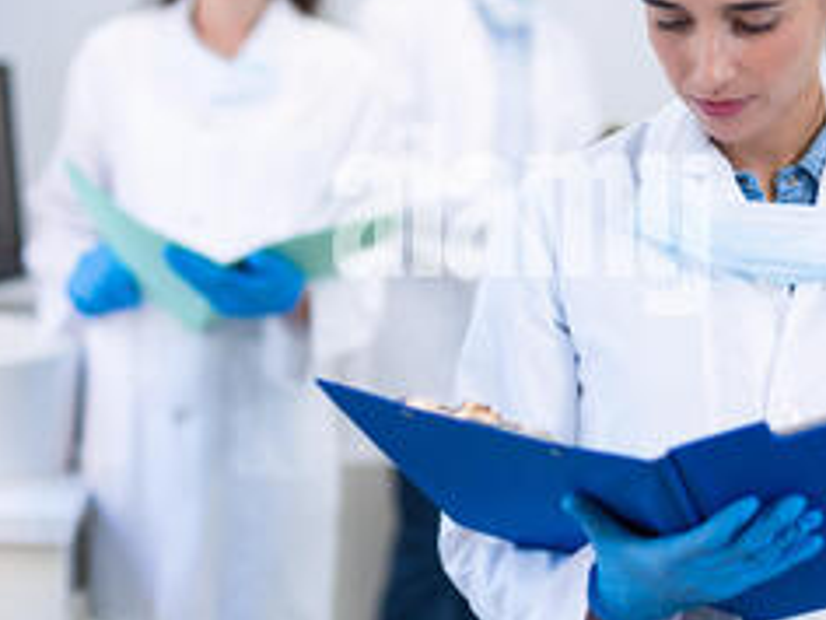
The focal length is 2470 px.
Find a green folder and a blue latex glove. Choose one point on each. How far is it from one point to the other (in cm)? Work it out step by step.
Green folder: pixel (176, 288), depth ≈ 269.2 cm
Blue latex glove: pixel (691, 558), depth ≈ 170.3 cm
Difference in the image plane ≈ 52.4 cm
Depth difference = 269.2 − 170.3 = 98.9 cm
Distance = √(difference in the image plane² + depth difference²) = √(52.4² + 98.9²) = 111.9 cm
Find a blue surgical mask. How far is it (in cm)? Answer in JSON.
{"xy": [757, 239], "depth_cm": 183.0}
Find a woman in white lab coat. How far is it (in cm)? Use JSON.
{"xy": [743, 334], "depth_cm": 183.6}
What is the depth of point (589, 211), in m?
1.885
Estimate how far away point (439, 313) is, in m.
3.495
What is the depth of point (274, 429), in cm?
292.0
